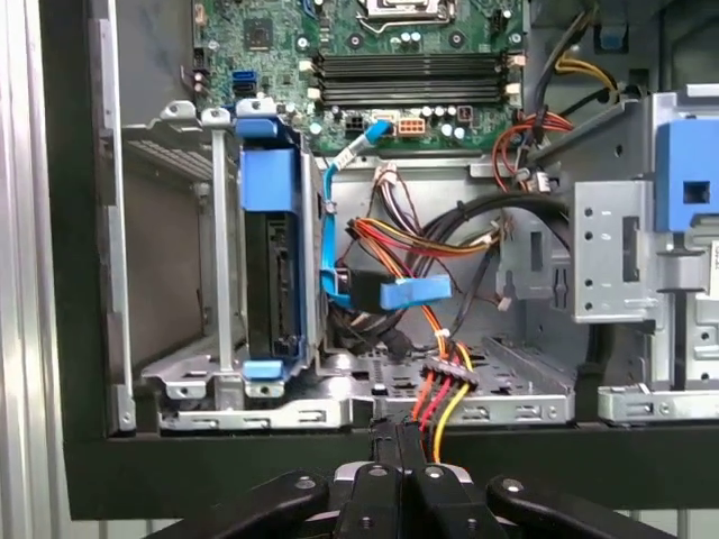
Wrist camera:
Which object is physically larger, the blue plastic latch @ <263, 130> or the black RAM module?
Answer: The black RAM module.
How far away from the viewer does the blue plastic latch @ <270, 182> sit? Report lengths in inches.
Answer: 7.6 inches.
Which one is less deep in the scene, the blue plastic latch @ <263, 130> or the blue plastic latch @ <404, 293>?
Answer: The blue plastic latch @ <404, 293>.
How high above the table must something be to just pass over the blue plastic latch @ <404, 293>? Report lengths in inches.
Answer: 1.7 inches.
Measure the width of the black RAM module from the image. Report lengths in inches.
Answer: 1.5 inches.
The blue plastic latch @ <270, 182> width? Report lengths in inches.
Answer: 1.0 inches.
